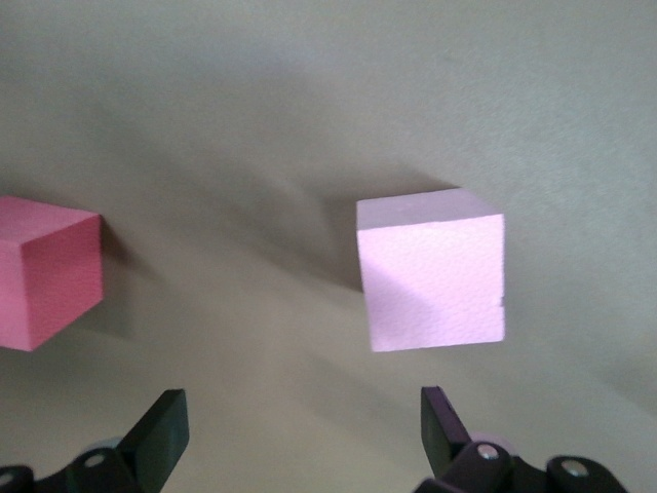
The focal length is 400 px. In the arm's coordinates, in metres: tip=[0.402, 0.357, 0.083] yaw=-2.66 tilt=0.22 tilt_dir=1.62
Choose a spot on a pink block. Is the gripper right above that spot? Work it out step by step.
Pink block: pixel (429, 247)
Going straight down, the gripper lands at: (325, 302)
Gap right in the picture ~ 0.050 m
Gap up in the picture ~ 0.056 m
Picture right, in the arm's axes = (cos(yaw), sin(yaw)) = (cos(-2.66), sin(-2.66)) = (-0.886, -0.463)
Picture up, in the arm's axes = (-sin(yaw), cos(yaw)) = (0.463, -0.886)
Move = gap right * picture right + gap up * picture up = 0.050 * (-0.886, -0.463) + 0.056 * (0.463, -0.886) = (-0.018, -0.073) m
Target = tip + move = (0.402, 0.357) + (-0.018, -0.073) = (0.384, 0.284) m
Length of the move = sqrt((-0.018)**2 + (-0.073)**2) = 0.075 m
Lined up (within 0.02 m)? 0.075 >= 0.02, so no
